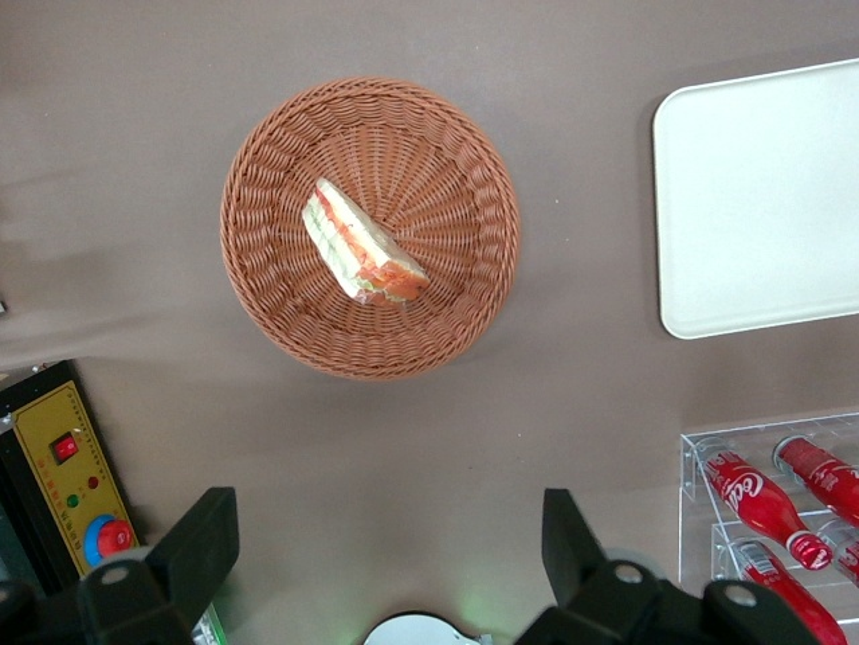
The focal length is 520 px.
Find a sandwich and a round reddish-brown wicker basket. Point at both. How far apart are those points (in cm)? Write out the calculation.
Sandwich: pixel (360, 247), depth ≈ 45.2 cm
Round reddish-brown wicker basket: pixel (443, 337), depth ≈ 54.8 cm
Gap across the image ≈ 10.9 cm
Depth gap = 54.8 − 45.2 = 9.6 cm
Total distance = √(gap across the image² + depth gap²) = √(10.9² + 9.6²) = 14.5 cm
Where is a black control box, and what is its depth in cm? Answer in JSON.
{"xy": [67, 485], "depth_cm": 55.4}
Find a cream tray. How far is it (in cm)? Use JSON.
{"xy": [765, 202], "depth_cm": 55.1}
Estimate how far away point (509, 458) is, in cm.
63.6
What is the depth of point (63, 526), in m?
0.540
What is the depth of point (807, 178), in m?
0.544
